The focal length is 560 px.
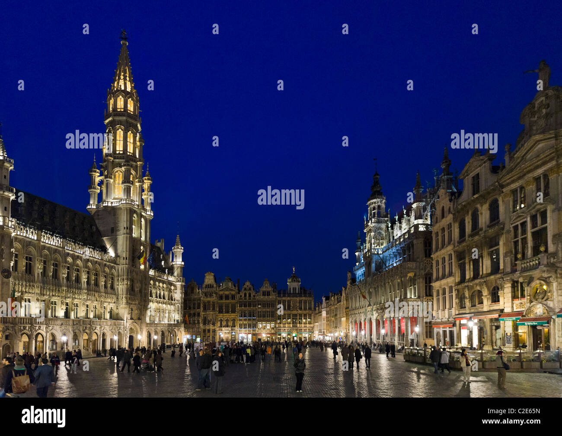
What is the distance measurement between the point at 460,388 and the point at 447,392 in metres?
1.47

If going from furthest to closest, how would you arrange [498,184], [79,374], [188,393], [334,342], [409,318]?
[409,318]
[334,342]
[498,184]
[79,374]
[188,393]

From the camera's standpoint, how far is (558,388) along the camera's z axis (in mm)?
22766

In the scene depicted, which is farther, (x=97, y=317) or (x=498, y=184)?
(x=97, y=317)

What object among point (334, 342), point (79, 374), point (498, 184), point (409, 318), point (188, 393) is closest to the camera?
point (188, 393)

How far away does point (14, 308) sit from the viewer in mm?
54406

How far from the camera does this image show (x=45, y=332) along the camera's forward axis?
60.4 meters

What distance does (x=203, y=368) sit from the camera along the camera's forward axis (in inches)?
956

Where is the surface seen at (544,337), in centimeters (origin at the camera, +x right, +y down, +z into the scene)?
(1639, 745, 3516)

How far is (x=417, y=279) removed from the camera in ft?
210

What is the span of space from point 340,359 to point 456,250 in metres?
14.1

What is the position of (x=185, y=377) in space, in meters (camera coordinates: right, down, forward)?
(-5.32, 8.87, 31.34)

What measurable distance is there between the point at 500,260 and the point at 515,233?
8.41 ft

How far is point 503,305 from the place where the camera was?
40.4 meters

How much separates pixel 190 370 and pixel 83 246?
42465 mm

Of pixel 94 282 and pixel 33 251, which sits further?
pixel 94 282

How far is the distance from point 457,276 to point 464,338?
5440 mm

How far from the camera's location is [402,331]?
227 feet

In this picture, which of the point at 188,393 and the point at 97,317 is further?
the point at 97,317

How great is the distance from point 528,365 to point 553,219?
9.43 m

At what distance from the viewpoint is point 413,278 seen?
65.6m

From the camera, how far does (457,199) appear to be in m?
50.8

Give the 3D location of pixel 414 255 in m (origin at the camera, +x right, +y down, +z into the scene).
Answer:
(15.50, 4.35, 65.56)
